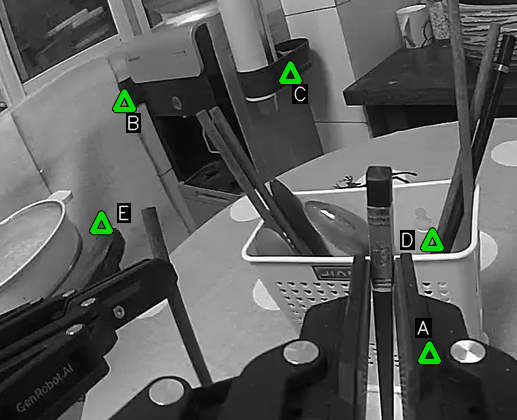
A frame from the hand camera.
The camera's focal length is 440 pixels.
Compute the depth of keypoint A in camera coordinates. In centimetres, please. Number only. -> 8.2
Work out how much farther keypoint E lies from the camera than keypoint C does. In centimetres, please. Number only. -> 20.0
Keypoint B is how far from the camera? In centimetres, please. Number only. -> 111.2
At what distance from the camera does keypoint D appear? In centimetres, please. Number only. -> 28.0
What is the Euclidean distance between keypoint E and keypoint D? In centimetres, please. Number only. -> 99.4
